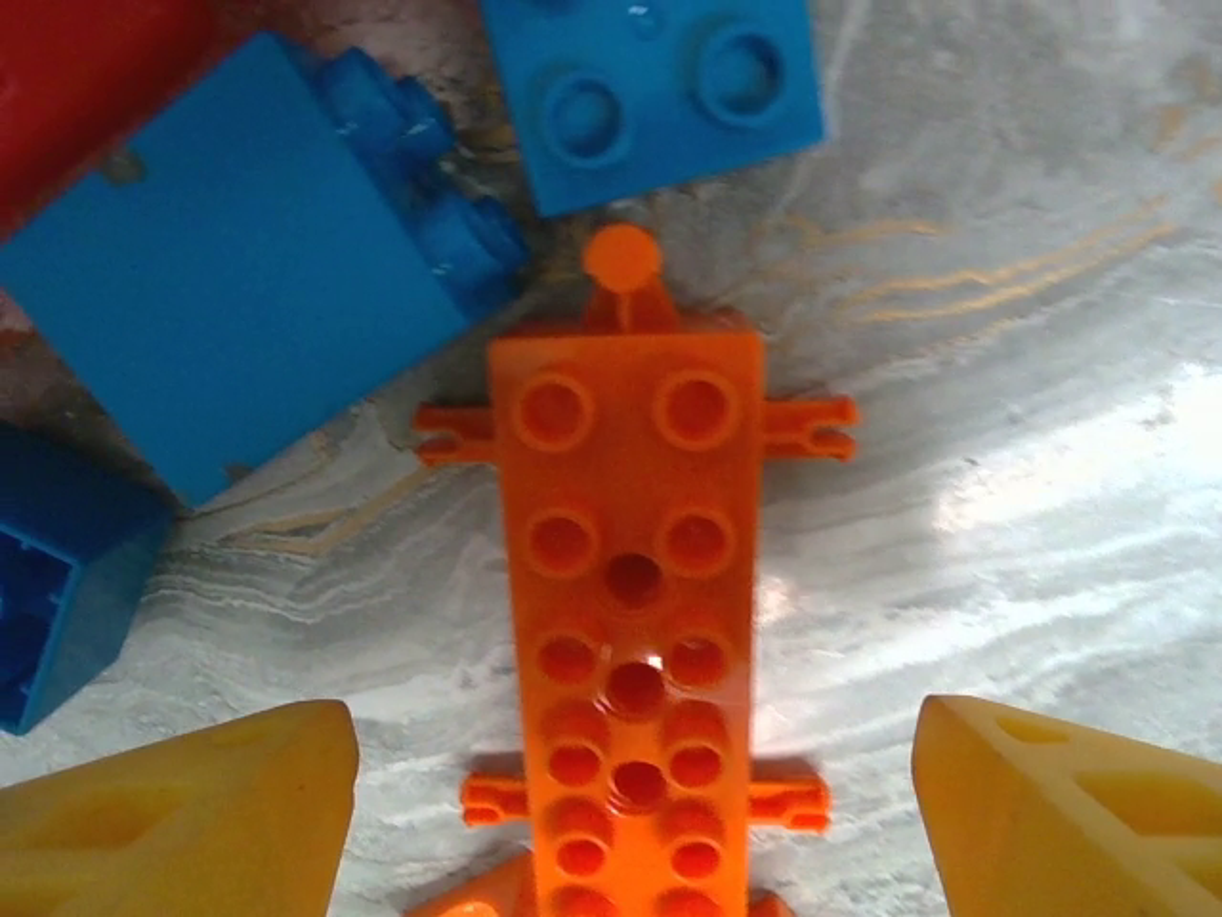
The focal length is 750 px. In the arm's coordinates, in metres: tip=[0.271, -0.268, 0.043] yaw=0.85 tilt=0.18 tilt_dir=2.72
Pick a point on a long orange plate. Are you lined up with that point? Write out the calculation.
Long orange plate: at (631, 631)
Going straight down, the gripper lands at: (634, 703)
Gap right in the image ≈ -0.001 m
Gap up in the image ≈ 0.011 m
Image right, in the arm's axes = (cos(yaw), sin(yaw)) = (cos(0.85), sin(0.85)) = (0.660, 0.751)
Image up, in the arm's axes = (-sin(yaw), cos(yaw)) = (-0.751, 0.660)
Move = gap right · image right + gap up · image up = -0.001 · (0.660, 0.751) + 0.011 · (-0.751, 0.660) = (-0.009, 0.007) m
New position = tip + move = (0.271, -0.268) + (-0.009, 0.007) = (0.262, -0.261) m
Length of the move = √((-0.009)² + 0.007²) = 0.011 m
Lined up (within 0.02 m)? 0.011 < 0.02, so yes
